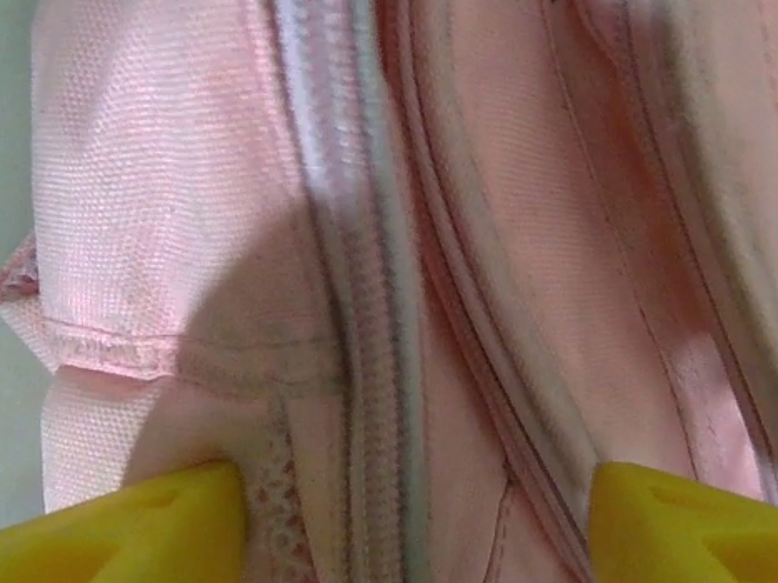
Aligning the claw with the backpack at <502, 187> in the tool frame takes 15 millimetres right and 31 millimetres up.
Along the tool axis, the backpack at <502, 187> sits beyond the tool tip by 41 millimetres.
